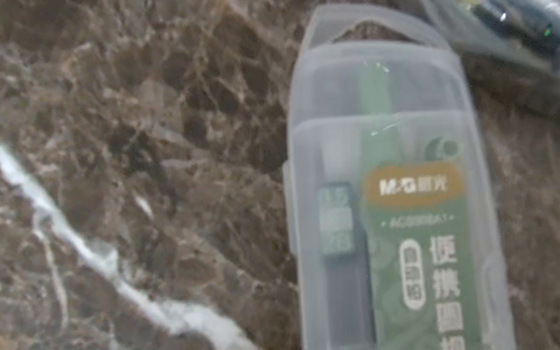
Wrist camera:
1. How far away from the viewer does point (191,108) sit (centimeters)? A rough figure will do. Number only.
11
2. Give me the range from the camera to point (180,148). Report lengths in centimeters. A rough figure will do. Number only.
11
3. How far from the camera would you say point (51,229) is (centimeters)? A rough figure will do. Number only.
11
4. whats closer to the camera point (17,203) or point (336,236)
point (336,236)
